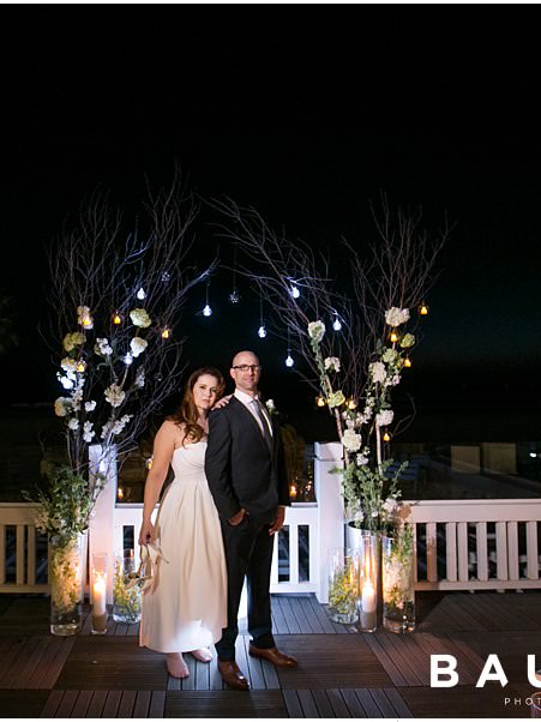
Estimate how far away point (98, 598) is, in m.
4.328
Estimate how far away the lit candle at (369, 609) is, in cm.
427.0
